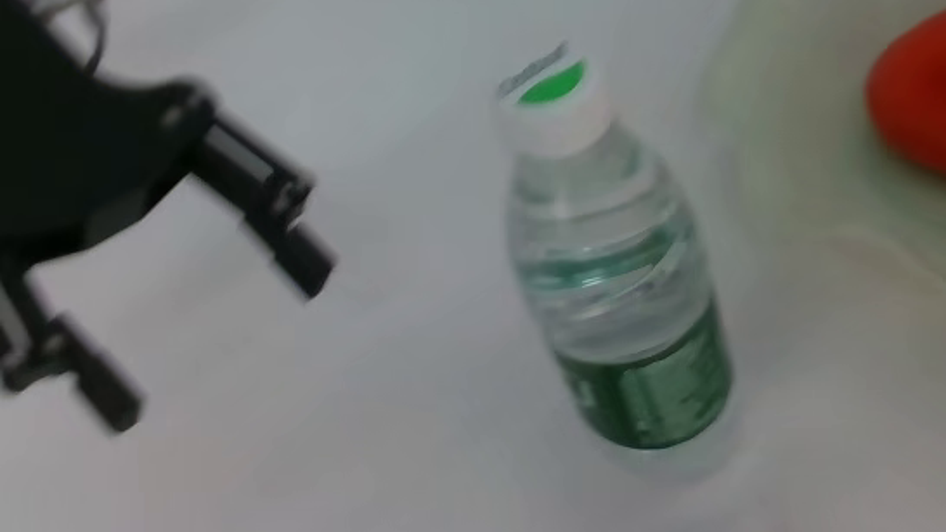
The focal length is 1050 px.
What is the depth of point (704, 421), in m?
0.36
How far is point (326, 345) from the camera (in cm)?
46.4
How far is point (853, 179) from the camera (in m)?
0.45
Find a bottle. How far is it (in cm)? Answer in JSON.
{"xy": [615, 290], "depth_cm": 30.7}
